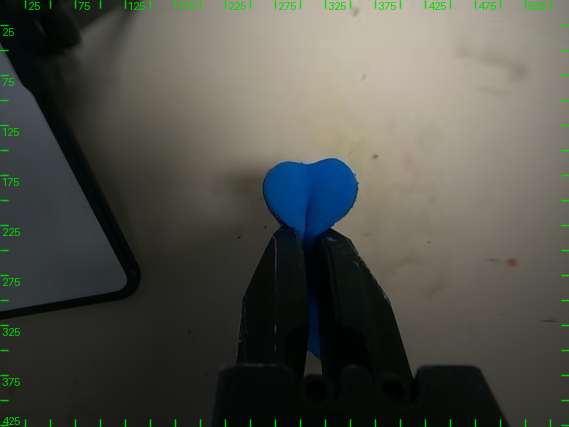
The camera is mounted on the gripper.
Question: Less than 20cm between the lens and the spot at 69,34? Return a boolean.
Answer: true

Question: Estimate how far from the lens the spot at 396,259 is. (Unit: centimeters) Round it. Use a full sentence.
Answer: From where the picture was taken, the spot at 396,259 is about 14cm away.

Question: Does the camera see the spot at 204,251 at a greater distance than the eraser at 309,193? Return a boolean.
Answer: true

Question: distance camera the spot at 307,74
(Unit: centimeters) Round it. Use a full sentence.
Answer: The photo places the spot at 307,74 at a depth of 16cm.

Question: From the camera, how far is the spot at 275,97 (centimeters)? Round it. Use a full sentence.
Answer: Along the camera's viewing axis, the spot at 275,97 is 16cm out.

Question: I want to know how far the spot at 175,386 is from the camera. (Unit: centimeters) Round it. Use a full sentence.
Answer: From the viewpoint of this photo, the spot at 175,386 is 15cm away.

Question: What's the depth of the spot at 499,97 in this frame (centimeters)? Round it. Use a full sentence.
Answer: Looking through the camera, the spot at 499,97 is about 14cm away.

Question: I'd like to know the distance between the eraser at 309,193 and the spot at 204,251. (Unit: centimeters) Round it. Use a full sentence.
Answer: The distance separating the eraser at 309,193 and the spot at 204,251 is roughly 6cm.

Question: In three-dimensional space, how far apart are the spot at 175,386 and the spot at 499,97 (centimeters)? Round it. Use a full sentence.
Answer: The spot at 499,97 lies at a distance from the spot at 175,386 of about 18cm.

